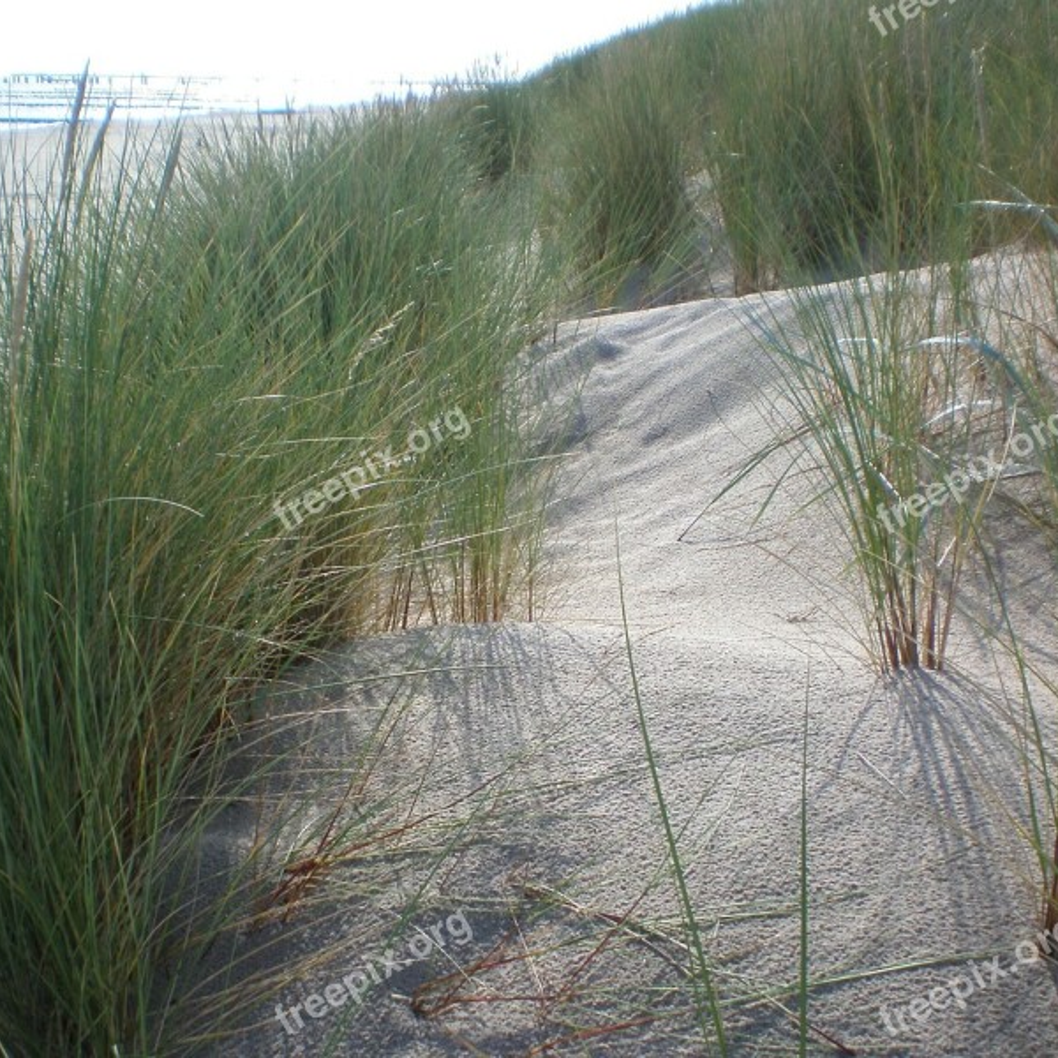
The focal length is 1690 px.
Question: Guess how far the beach grass clump at (887,448) is from the lens.
Answer: In camera coordinates, the beach grass clump at (887,448) has a depth of 2.60 m.

Question: Let's figure out how wide the beach grass clump at (887,448) is.
Answer: The beach grass clump at (887,448) is approximately 0.36 m in width.

